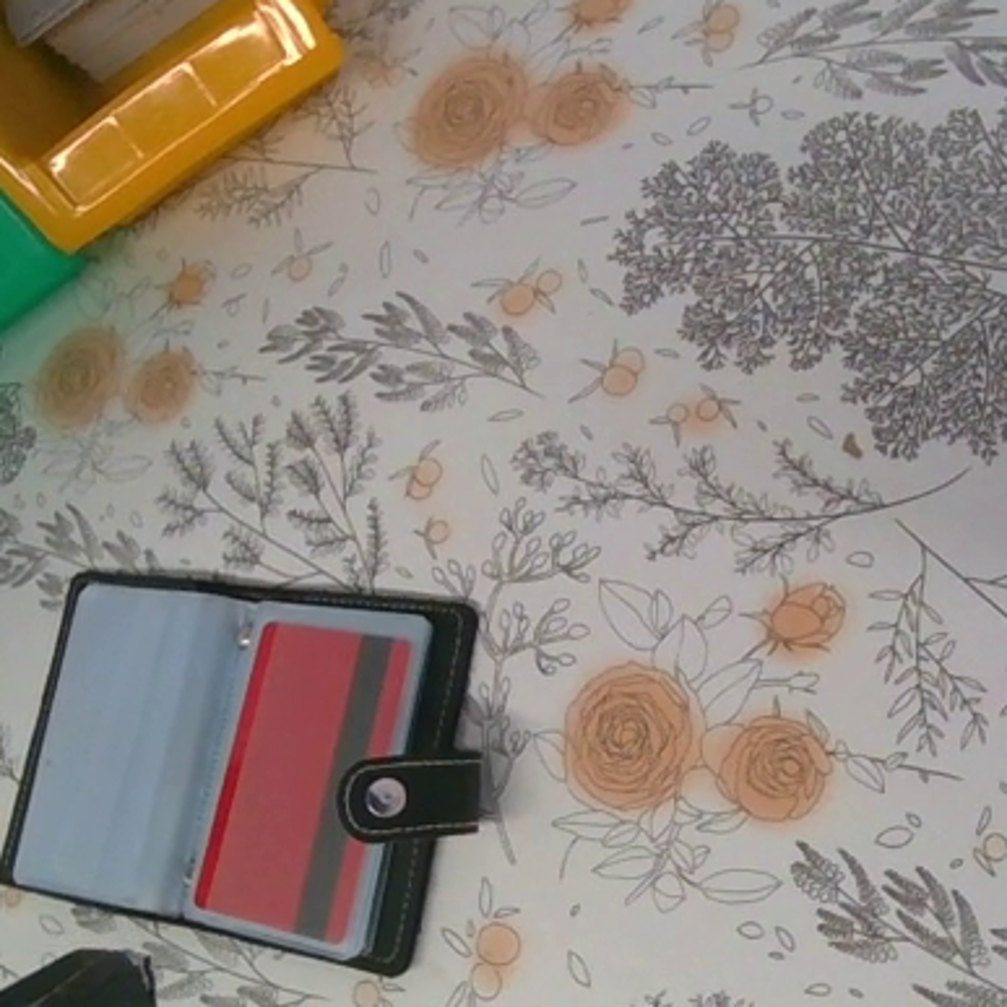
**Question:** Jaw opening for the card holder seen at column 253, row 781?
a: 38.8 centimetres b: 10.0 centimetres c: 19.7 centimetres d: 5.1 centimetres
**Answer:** b: 10.0 centimetres

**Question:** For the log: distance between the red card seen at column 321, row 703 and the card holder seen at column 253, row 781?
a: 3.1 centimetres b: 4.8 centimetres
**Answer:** a: 3.1 centimetres

